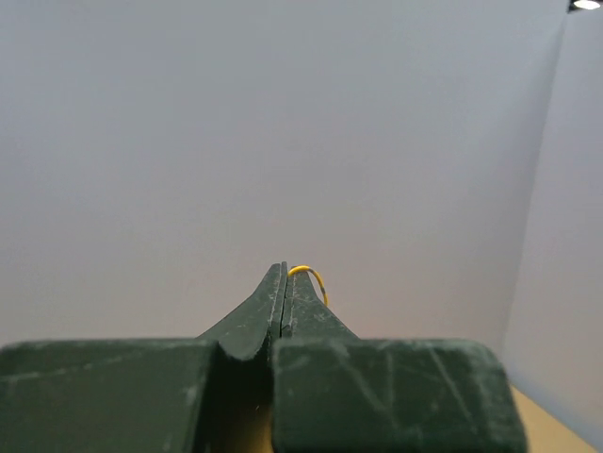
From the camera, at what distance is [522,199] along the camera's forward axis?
922 mm

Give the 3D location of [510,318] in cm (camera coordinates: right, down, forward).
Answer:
(57.7, 24.2, 102.4)

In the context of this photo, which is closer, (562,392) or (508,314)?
(562,392)

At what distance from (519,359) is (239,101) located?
0.978m

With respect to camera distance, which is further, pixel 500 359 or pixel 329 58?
pixel 500 359

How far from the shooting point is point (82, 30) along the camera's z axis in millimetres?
544

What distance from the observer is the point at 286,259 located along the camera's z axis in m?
0.762

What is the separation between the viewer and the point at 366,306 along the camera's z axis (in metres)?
0.863

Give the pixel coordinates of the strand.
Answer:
(319,281)

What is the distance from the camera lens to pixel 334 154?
2.393 feet

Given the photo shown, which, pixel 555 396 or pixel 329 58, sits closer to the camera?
pixel 329 58

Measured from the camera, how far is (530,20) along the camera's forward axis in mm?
781

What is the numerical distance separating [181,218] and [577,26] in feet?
3.021

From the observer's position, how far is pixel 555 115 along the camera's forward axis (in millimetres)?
850

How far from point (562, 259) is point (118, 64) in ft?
3.311

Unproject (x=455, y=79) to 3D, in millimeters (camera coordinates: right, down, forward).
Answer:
(317, -318, 766)

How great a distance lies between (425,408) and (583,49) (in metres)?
1.032

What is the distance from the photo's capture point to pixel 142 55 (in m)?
0.578
